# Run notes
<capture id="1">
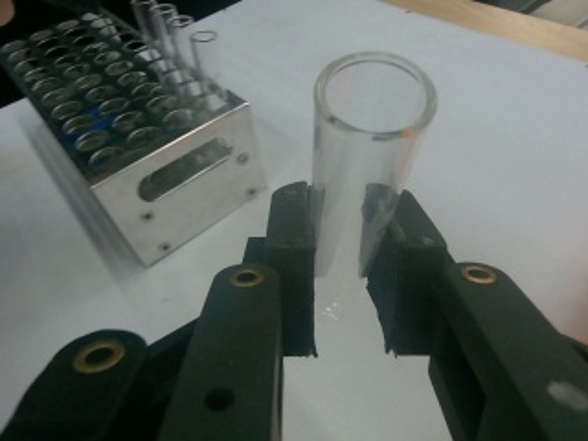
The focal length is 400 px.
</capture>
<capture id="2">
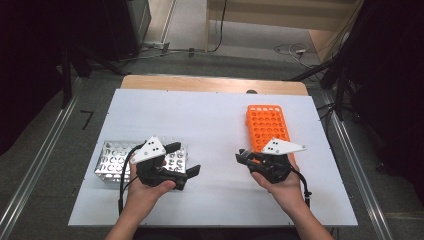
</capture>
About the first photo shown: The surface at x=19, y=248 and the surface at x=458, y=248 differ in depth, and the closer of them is the surface at x=458, y=248.
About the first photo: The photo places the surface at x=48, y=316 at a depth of 25.3 cm.
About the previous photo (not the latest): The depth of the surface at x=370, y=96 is 7.4 cm.
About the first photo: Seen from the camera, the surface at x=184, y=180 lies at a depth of 24.8 cm.
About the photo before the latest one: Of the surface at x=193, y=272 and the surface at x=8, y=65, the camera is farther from the surface at x=8, y=65.
